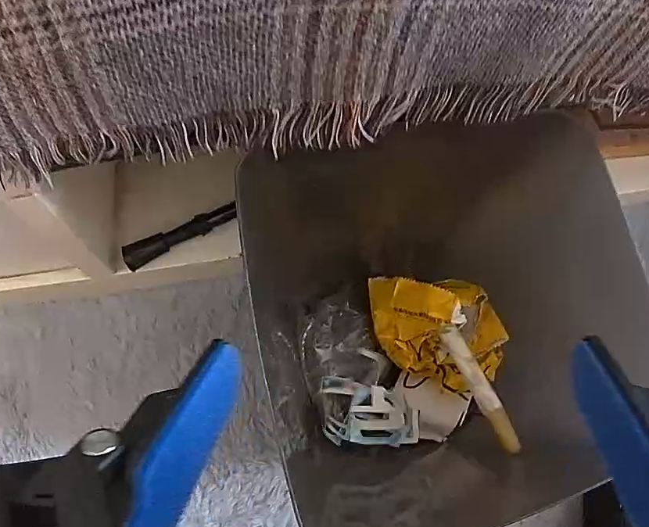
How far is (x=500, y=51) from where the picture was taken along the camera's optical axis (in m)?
0.172

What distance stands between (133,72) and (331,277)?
271 mm

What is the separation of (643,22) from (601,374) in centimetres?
16.1

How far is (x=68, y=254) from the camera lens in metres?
0.336

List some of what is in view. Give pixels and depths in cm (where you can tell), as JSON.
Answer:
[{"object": "crumpled yellow wrapper", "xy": [407, 323], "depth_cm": 35.0}, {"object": "cream stick", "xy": [485, 392], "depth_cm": 29.2}, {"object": "grey waste bin", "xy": [485, 198]}]

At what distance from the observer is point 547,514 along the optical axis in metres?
0.375

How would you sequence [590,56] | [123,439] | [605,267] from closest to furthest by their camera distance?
[123,439]
[590,56]
[605,267]

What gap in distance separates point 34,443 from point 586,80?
20.17 inches

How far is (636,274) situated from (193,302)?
0.341m

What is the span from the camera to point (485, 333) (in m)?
0.330

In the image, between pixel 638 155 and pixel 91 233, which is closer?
pixel 91 233

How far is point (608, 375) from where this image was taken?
87mm

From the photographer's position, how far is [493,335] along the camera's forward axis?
1.064 feet

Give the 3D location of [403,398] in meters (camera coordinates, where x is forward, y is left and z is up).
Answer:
(0.368, -0.059, -0.107)

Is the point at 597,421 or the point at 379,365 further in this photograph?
the point at 379,365

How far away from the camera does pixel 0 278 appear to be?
0.384 metres

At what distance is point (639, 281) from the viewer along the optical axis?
0.207m

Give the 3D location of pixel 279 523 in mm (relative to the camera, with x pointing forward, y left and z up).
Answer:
(370, 46, -222)
